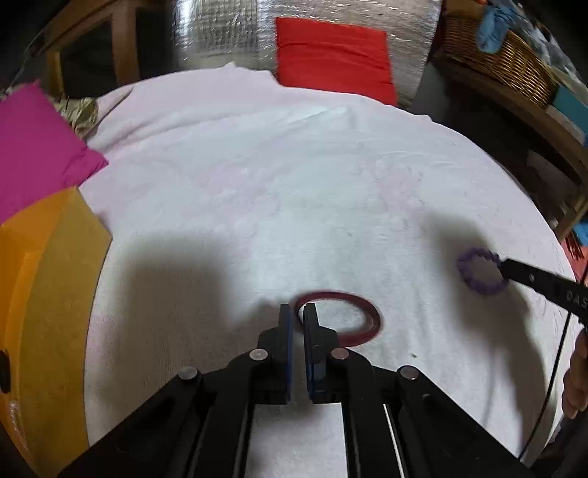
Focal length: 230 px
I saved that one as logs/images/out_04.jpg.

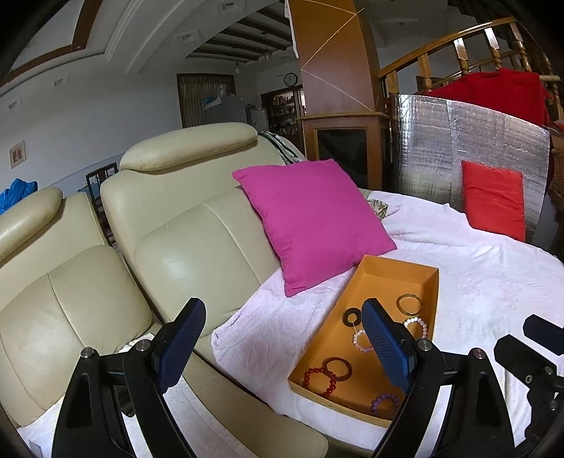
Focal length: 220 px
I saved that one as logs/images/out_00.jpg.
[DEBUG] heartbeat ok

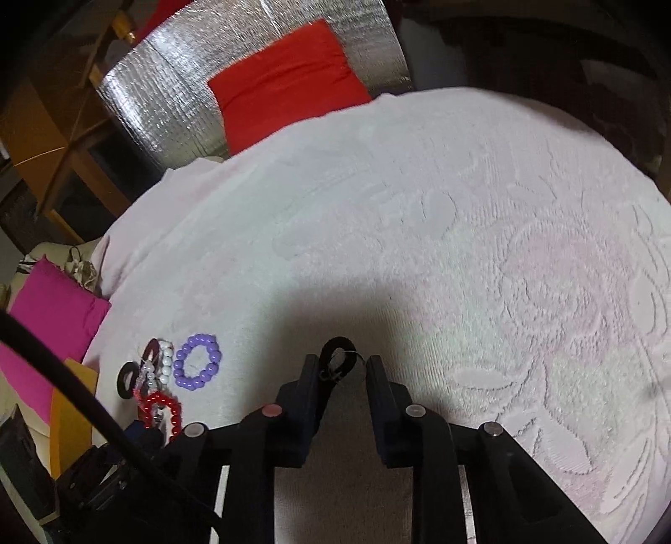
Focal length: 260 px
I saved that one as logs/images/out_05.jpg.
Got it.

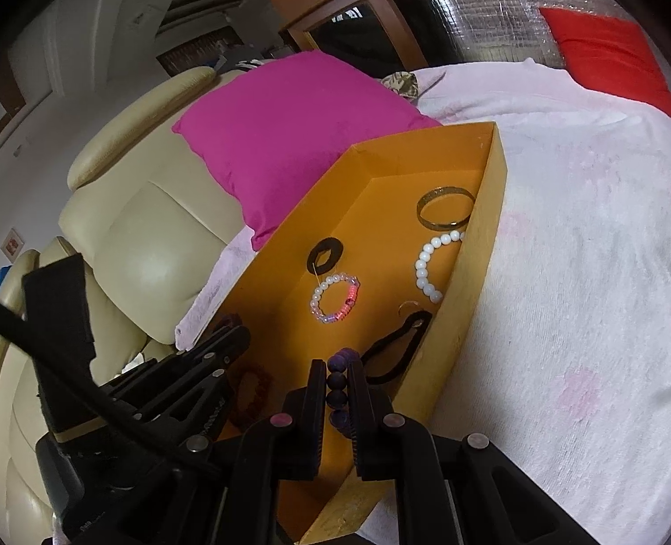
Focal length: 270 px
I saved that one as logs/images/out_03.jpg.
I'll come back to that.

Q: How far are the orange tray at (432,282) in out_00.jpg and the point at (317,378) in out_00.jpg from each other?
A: About 33.7 centimetres.
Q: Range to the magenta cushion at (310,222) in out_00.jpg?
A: About 53.3 centimetres.
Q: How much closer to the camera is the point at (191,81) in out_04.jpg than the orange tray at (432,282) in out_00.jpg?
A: 8.5 centimetres.
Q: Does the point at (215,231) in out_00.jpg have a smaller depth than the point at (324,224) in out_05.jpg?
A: No.
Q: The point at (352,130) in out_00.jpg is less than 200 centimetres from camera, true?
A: Yes.
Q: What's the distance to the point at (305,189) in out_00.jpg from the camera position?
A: About 56.9 centimetres.
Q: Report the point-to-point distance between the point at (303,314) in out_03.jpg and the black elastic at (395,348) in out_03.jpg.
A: About 10.6 centimetres.
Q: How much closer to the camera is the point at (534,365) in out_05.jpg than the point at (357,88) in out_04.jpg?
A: 42.1 centimetres.
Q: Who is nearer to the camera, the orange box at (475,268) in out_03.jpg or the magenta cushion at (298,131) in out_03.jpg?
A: The orange box.
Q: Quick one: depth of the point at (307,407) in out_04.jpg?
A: About 10.2 centimetres.
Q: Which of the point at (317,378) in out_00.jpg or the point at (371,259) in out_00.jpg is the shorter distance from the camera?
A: The point at (317,378) in out_00.jpg.
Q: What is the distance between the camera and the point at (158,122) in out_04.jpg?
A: About 30.7 centimetres.
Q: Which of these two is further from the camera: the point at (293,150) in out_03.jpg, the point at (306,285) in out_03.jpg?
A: The point at (293,150) in out_03.jpg.
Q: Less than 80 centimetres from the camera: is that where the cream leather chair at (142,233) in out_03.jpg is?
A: Yes.
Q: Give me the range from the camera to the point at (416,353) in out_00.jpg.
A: About 6.3 centimetres.
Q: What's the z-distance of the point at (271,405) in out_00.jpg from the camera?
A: About 31.2 centimetres.
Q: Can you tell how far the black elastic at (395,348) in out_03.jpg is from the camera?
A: About 18.3 centimetres.
